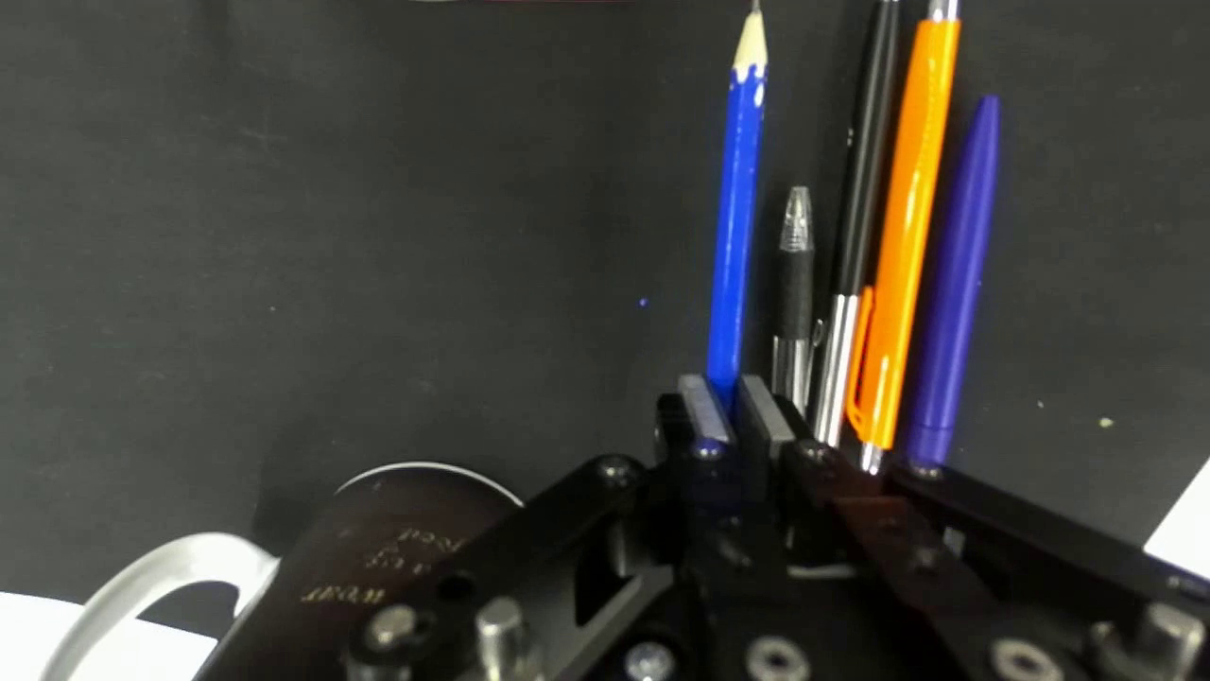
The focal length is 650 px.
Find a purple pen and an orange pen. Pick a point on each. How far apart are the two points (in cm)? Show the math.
Purple pen: at (959, 275), depth ≈ 17.1 cm
Orange pen: at (907, 237), depth ≈ 16.8 cm
Difference in the image plane ≈ 1.8 cm
Depth difference = 17.1 - 16.8 = 0.3 cm
Straight-line distance = √(difference in the image plane² + depth difference²) = √(1.8² + 0.3²) = 1.8 cm
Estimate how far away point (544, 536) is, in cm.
10.1
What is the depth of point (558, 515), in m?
0.106
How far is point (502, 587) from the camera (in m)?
0.089
